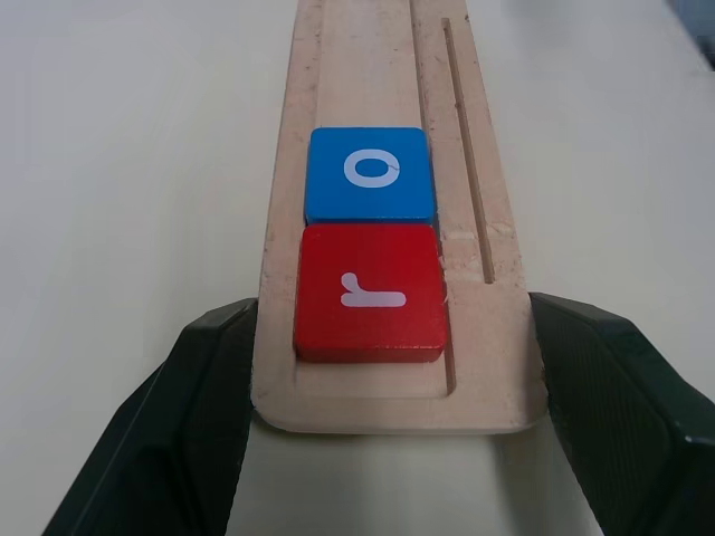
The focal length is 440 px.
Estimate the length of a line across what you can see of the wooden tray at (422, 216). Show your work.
Actual size ≈ 6.1 cm
Endpoints: (268, 216), (511, 216)
Apparent size = 511 - 268 = 243 px
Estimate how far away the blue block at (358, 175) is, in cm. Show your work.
Actual size ≈ 3.1 cm
Endpoints: (307, 175), (430, 175)
Apparent size = 430 - 307 = 123 px
Distance from the camera = focal length · actual size / apparent size = 440 · 3.1 / 123 = 11.1 cm
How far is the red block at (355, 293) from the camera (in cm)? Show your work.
Actual size ≈ 3.0 cm
Endpoints: (297, 293), (442, 293)
Apparent size = 442 - 297 = 145 px
Distance from the camera = focal length · actual size / apparent size = 440 · 3.0 / 145 = 9.1 cm
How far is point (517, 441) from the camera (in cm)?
9.7
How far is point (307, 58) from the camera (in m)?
0.145
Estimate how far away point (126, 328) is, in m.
0.105
